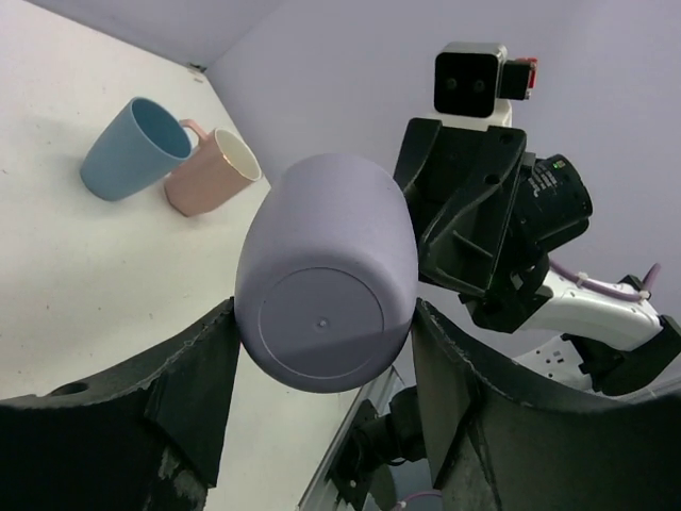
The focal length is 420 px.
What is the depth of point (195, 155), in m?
0.525
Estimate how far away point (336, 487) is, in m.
0.542
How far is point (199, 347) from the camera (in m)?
0.108
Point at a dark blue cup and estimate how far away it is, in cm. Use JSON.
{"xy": [145, 143], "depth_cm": 40.6}
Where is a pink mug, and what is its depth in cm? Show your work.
Position in the image: (223, 165)
Opposite edges: (205, 212), (225, 130)
Size in the image = √((225 - 205)² + (212 - 130)²) = 84 px
True size ≈ 11.3 cm
Distance from the camera = focal length × true size / size in the image = 420 × 11.3 / 84 = 56.5 cm
